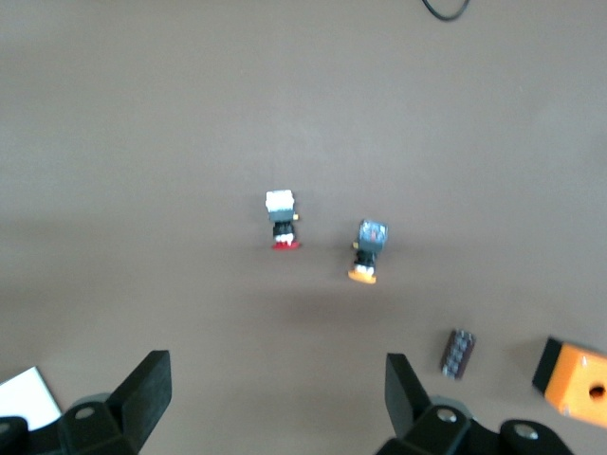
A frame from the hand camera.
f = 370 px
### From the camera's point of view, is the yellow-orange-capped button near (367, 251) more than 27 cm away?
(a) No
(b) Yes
(b) Yes

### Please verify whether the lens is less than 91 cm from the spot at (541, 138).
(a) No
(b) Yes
(b) Yes

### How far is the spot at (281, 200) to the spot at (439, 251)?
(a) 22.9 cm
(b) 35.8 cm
(a) 22.9 cm

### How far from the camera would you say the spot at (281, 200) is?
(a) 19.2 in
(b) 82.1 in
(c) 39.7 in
(a) 19.2 in

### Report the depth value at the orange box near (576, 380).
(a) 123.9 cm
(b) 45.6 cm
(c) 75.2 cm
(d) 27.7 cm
(b) 45.6 cm

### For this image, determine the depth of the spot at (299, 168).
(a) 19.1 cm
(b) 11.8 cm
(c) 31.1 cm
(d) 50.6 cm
(d) 50.6 cm

